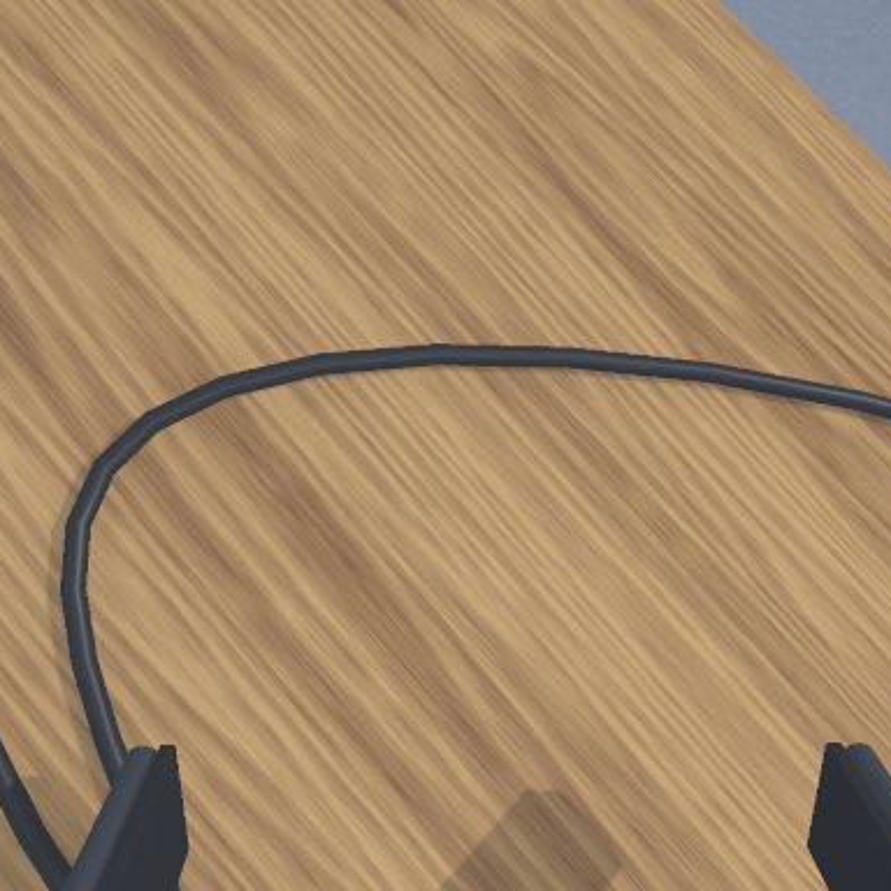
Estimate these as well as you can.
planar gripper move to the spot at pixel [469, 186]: left: 0.2 cm, up: 8.3 cm
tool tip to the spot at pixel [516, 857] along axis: 1.6 cm
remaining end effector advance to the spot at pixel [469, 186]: 9.8 cm
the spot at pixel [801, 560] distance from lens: 18.6 cm
